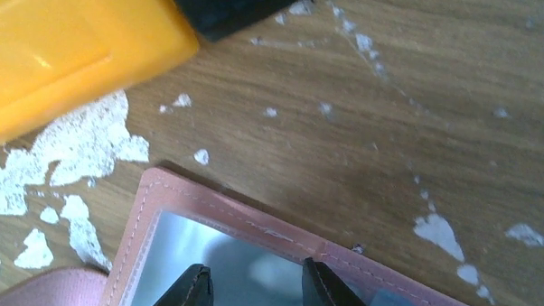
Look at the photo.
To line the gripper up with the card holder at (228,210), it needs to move 9 millimetres to the left.
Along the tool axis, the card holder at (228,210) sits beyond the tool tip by 16 millimetres.
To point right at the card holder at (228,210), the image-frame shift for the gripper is up.
